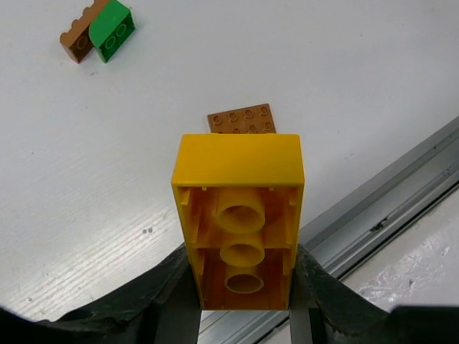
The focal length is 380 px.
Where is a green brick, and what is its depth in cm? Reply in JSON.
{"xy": [113, 26], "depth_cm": 33.6}
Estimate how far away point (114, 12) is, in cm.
33.7
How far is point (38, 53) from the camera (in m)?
0.351
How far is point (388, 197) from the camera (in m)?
0.415
